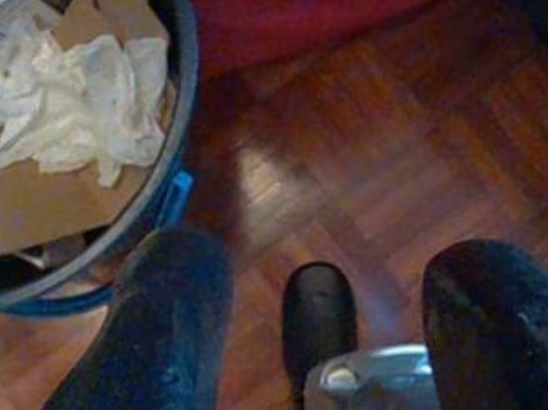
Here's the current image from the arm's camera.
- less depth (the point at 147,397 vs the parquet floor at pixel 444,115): point at 147,397
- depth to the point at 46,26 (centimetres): 55
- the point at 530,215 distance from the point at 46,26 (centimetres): 46
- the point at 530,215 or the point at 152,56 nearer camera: point at 152,56
